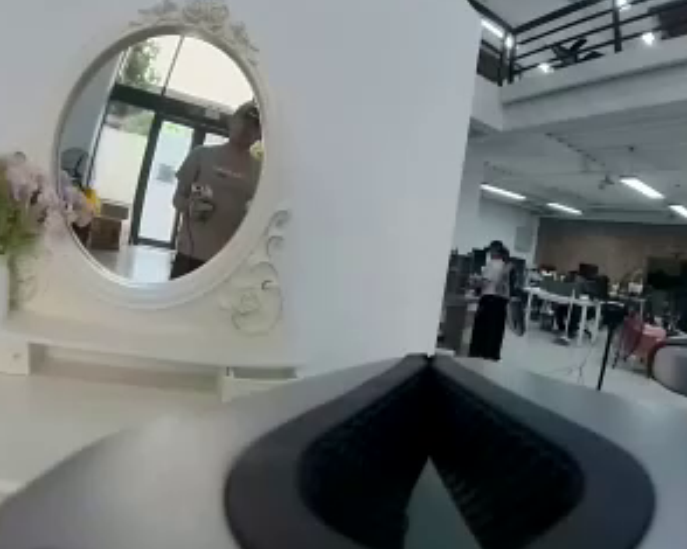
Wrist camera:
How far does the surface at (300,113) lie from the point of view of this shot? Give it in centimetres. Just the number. 83.5
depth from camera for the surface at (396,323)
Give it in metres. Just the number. 1.108
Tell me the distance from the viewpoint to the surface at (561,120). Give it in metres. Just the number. 2.506
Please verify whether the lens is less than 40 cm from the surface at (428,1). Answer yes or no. No
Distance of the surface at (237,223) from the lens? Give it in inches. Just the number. 33.1
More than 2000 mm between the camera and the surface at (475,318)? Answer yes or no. Yes
